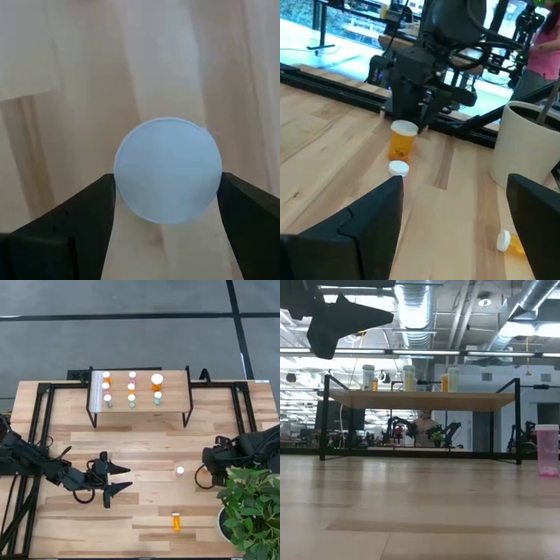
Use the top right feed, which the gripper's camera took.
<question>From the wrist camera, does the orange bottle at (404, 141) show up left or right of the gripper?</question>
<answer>left</answer>
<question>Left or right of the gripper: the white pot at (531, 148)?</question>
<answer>right</answer>
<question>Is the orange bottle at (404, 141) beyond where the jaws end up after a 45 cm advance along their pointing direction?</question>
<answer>nope</answer>
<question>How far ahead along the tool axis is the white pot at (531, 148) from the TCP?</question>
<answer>288 mm</answer>
